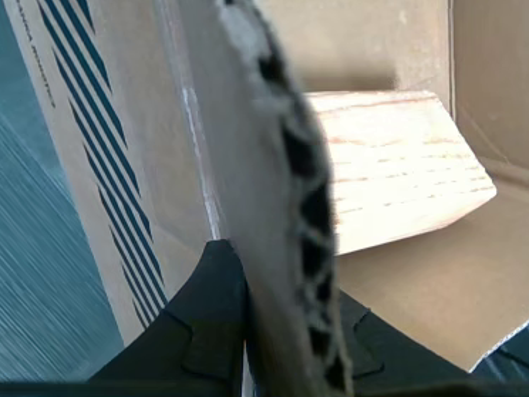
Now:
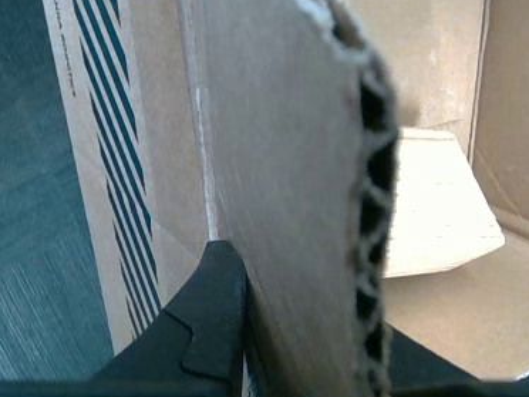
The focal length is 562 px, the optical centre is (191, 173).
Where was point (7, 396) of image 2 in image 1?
on the gripper
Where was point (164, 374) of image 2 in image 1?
on the gripper
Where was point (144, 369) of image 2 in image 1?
on the gripper
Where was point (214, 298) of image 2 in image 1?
on the gripper
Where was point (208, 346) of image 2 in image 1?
on the gripper
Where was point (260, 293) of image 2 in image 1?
on the gripper
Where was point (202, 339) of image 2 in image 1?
on the gripper
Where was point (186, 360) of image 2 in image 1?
on the gripper
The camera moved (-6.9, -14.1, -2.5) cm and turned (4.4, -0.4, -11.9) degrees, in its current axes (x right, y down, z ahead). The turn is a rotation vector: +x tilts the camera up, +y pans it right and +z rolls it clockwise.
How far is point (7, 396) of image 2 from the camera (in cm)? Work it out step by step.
Same point in image 1: it moves with the camera, so can't triangulate
Depth by eye ≈ 3.4 cm
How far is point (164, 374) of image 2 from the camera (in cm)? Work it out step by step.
Same point in image 1: it moves with the camera, so can't triangulate
Depth by eye ≈ 5.8 cm
